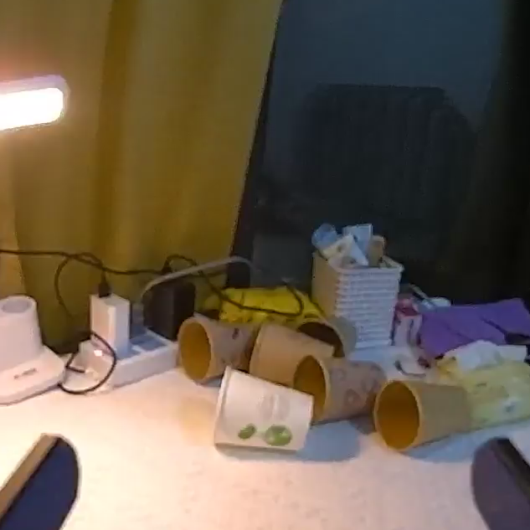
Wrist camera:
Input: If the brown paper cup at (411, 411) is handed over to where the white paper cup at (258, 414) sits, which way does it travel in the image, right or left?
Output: left
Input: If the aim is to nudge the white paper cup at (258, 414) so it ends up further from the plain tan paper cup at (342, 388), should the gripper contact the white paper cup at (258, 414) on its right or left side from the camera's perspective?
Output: right
